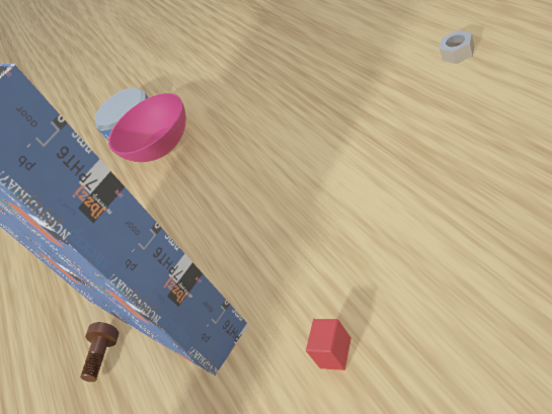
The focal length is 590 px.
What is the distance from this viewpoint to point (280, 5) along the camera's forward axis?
897mm

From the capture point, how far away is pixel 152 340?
56.8 centimetres

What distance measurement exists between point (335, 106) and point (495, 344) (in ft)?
1.125

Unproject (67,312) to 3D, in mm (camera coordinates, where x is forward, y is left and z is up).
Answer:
(648, 229, -115)

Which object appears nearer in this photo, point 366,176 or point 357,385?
point 357,385

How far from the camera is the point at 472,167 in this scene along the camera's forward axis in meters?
0.537

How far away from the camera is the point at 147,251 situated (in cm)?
42.7

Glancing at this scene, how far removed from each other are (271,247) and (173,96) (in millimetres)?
296

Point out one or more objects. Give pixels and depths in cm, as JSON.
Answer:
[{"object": "nut", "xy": [457, 47], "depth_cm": 62.8}, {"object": "bowl", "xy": [149, 128], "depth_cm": 80.4}, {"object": "box", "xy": [52, 195], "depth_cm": 36.4}, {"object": "block", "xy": [328, 344], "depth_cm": 44.5}]

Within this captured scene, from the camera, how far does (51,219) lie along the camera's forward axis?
36.7 cm

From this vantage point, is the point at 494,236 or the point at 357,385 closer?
the point at 357,385

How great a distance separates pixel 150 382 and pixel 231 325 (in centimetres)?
9.7

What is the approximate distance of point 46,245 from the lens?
0.459 m

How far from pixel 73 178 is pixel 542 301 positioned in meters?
0.337

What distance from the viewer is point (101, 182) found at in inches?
15.26

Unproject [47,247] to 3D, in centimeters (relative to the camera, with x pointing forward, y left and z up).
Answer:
(46.6, 18.1, -3.2)

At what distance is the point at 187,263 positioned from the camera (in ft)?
1.506

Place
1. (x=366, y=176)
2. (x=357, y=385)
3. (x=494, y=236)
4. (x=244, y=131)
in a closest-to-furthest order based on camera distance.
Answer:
(x=357, y=385) → (x=494, y=236) → (x=366, y=176) → (x=244, y=131)
